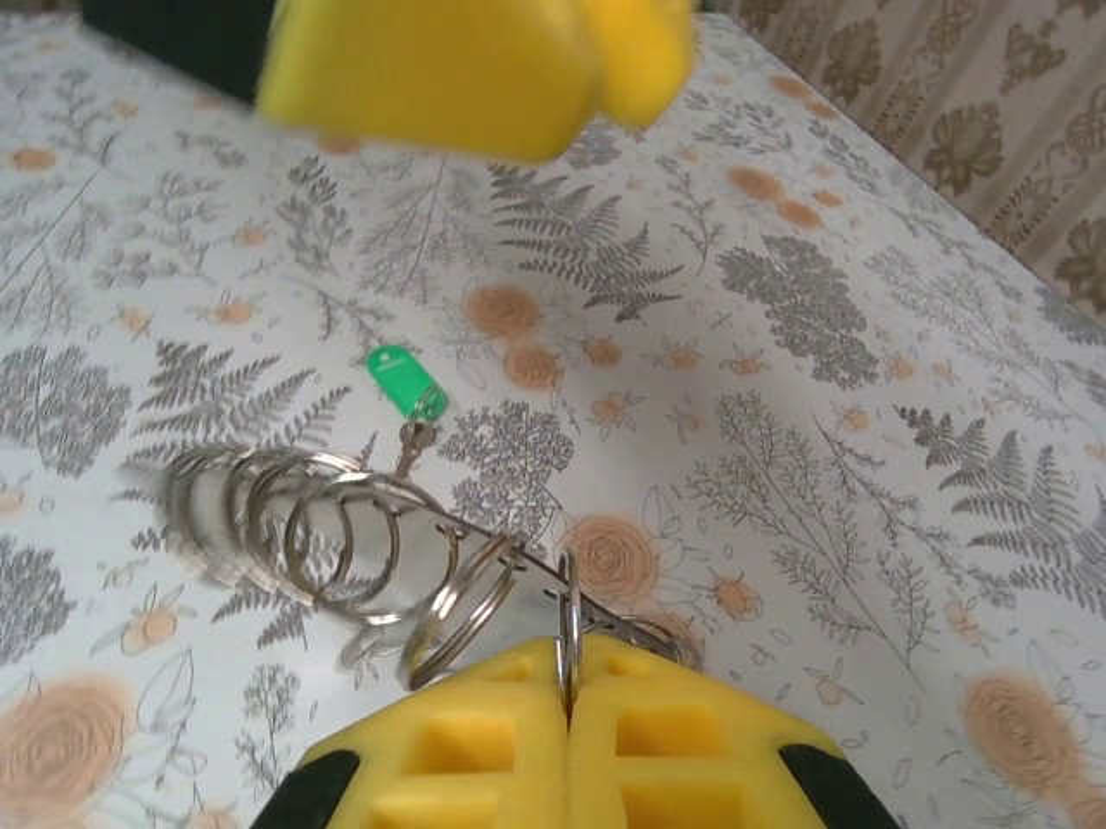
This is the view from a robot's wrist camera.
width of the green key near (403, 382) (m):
0.021
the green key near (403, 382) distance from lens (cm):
30.7
